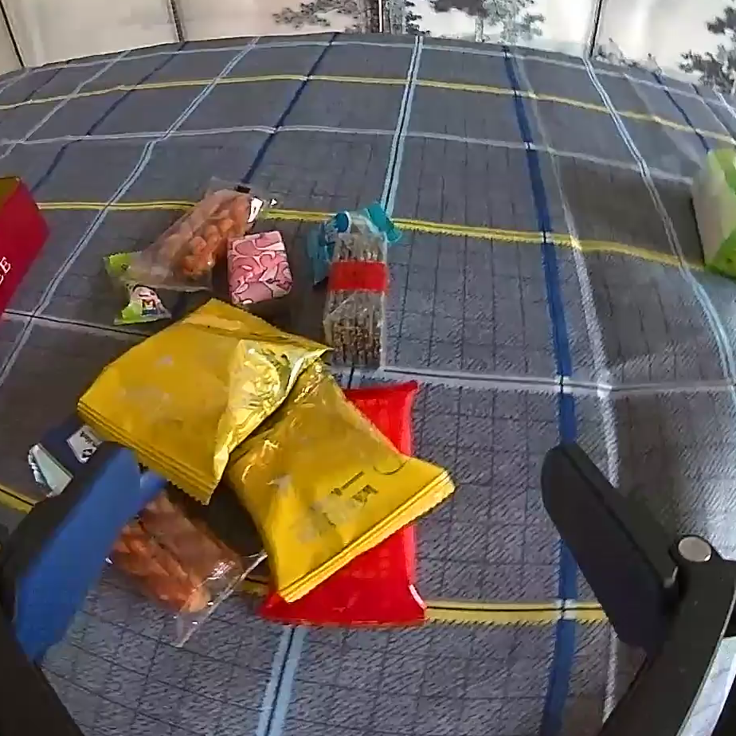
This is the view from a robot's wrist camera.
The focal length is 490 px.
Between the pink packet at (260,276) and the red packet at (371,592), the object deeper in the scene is the pink packet.
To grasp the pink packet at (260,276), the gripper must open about 0.03 m.
